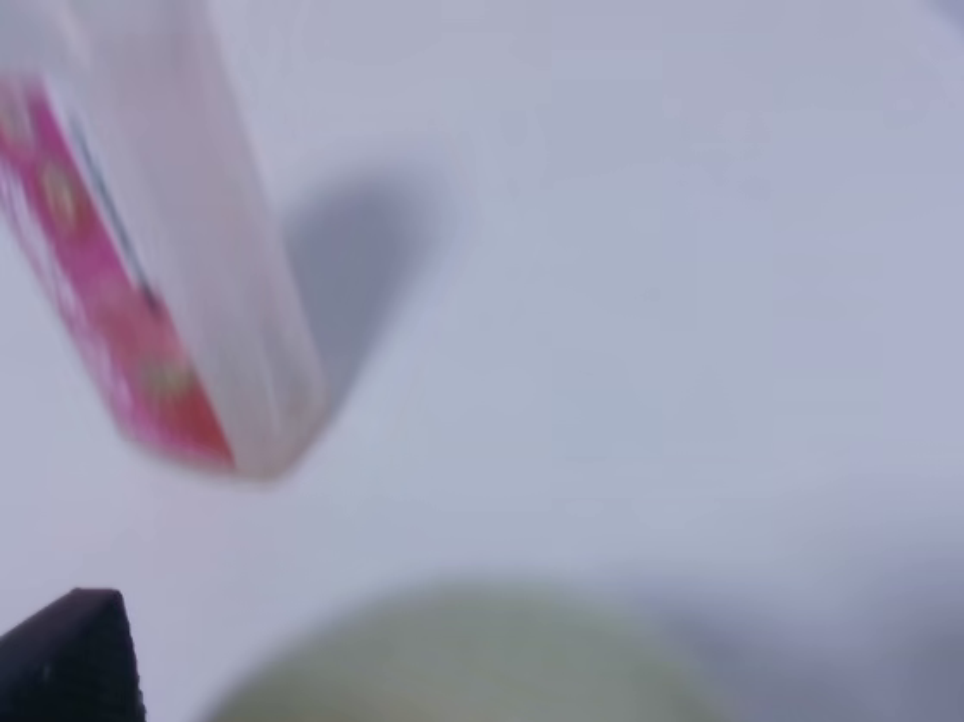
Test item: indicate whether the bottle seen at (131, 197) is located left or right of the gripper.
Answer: left
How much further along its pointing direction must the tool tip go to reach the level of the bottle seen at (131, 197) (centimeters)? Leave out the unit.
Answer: 12.8
